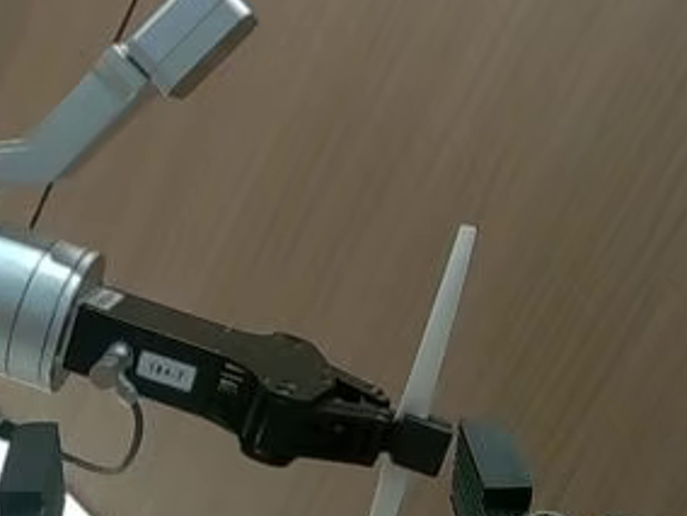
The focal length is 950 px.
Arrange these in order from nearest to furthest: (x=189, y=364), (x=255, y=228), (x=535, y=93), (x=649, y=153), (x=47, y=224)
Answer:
1. (x=189, y=364)
2. (x=649, y=153)
3. (x=535, y=93)
4. (x=255, y=228)
5. (x=47, y=224)

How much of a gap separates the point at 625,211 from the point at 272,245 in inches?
8.67

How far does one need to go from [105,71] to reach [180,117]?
0.356 metres

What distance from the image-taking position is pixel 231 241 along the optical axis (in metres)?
0.643

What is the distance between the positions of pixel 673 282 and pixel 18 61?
22.04 inches

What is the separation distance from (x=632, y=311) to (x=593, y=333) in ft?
0.072

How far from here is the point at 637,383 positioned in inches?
19.65

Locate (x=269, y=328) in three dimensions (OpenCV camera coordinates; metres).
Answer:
(-0.049, 0.045, 0.616)

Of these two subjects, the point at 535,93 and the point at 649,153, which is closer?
the point at 649,153

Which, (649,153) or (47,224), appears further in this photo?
(47,224)

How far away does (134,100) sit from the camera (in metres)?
0.336

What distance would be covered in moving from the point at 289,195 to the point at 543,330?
0.616 feet

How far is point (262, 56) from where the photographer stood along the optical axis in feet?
2.134

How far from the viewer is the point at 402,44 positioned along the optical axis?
0.595m

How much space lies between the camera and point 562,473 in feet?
1.678

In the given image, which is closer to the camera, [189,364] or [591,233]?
[189,364]

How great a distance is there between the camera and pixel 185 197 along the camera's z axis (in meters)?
0.669

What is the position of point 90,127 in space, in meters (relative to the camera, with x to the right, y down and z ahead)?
(-0.092, -0.048, 0.336)

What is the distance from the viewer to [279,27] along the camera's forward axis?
0.646 metres

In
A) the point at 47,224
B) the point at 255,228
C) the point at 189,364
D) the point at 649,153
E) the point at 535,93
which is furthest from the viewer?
the point at 47,224

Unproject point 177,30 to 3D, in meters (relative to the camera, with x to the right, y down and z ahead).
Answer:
(-0.058, -0.079, 0.326)

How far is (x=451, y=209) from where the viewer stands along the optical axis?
56.3cm

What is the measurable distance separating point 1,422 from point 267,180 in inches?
12.16
